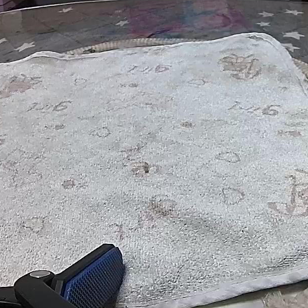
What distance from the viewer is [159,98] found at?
27.3 centimetres

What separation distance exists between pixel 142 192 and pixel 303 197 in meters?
0.082

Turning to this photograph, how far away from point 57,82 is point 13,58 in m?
0.099

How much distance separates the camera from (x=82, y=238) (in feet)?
0.568

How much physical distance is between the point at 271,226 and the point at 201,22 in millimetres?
300

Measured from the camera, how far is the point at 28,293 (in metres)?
0.084

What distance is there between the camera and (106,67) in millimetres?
324

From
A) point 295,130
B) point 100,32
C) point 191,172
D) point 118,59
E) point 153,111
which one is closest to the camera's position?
point 191,172

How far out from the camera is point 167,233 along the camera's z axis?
0.558 feet

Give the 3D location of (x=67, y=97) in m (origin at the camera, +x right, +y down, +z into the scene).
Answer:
(-0.068, -0.043, 0.286)

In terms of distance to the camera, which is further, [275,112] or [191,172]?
[275,112]

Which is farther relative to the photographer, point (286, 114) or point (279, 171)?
point (286, 114)

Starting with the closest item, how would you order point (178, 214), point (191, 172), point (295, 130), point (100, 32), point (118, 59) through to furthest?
1. point (178, 214)
2. point (191, 172)
3. point (295, 130)
4. point (118, 59)
5. point (100, 32)

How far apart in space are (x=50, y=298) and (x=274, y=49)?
295mm

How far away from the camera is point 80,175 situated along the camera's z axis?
0.210m

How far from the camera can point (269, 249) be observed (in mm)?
154

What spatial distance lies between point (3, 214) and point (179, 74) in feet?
0.583

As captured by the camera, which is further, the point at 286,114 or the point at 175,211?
the point at 286,114

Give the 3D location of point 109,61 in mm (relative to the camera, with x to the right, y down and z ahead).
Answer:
(-42, -82, 333)

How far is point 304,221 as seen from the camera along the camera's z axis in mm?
163

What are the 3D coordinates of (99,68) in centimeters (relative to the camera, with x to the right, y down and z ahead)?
(-4.9, -7.4, 32.4)

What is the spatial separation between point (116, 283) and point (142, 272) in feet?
0.051

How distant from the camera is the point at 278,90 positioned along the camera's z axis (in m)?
0.268
